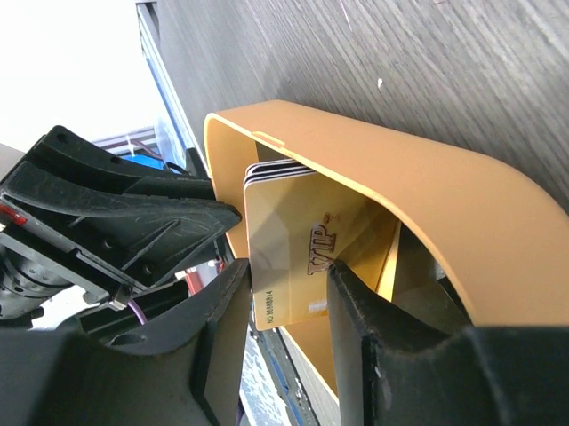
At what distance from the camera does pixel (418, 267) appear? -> approx. 13.3 cm
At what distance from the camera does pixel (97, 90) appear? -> approx. 61.2 cm
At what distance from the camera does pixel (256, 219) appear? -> approx. 12.5 cm
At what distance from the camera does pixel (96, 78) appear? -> approx. 58.9 cm
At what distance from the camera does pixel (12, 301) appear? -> approx. 26.8 cm
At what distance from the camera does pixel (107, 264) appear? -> approx. 23.0 cm
